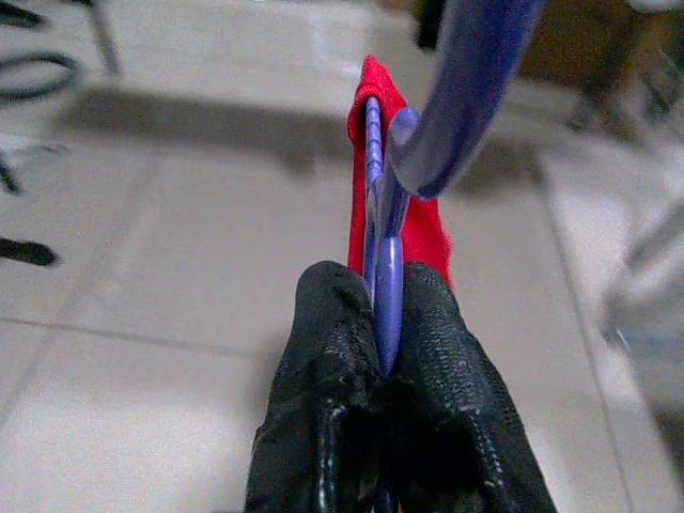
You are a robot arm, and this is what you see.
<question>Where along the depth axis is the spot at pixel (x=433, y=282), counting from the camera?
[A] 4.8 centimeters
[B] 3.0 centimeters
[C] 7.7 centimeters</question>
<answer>[C]</answer>
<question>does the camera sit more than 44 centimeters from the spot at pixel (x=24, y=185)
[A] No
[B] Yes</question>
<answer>[B]</answer>
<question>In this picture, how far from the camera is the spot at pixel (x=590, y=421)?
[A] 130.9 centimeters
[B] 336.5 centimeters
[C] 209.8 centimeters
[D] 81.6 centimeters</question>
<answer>[D]</answer>
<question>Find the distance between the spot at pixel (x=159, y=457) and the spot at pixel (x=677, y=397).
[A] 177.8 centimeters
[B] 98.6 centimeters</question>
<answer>[B]</answer>
